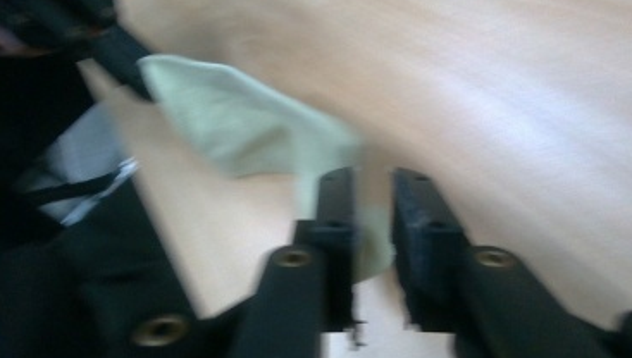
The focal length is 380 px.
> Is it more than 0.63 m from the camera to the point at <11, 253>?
No
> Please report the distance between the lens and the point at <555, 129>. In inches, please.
Roughly 6.1 in from the viewpoint.
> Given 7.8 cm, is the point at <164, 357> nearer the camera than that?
Yes
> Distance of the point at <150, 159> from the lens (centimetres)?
The camera is 27.8 cm from the point at <150, 159>.
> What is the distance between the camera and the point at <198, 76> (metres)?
It's roughly 0.190 m from the lens.
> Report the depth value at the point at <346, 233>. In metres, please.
About 0.076 m.
